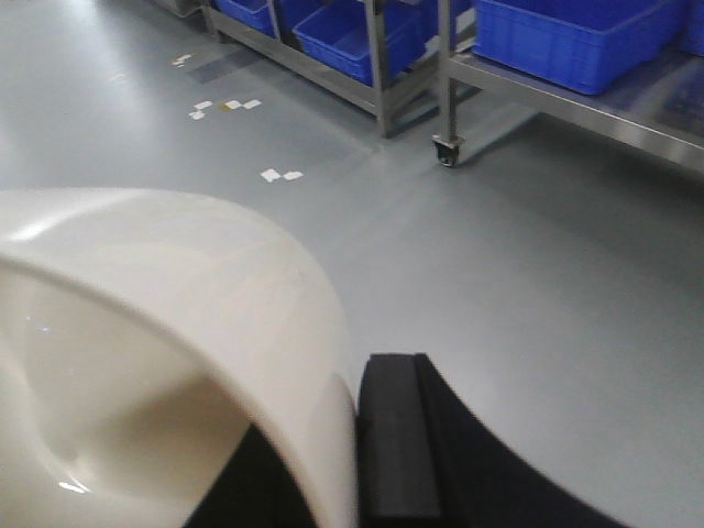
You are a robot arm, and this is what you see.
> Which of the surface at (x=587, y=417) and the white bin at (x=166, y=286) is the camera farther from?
surface at (x=587, y=417)
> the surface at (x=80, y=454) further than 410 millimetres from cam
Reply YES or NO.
NO
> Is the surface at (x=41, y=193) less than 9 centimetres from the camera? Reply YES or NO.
NO
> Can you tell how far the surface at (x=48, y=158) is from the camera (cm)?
214.0
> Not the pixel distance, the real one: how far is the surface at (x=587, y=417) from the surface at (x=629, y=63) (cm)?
85.5
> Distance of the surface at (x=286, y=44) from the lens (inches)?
86.3
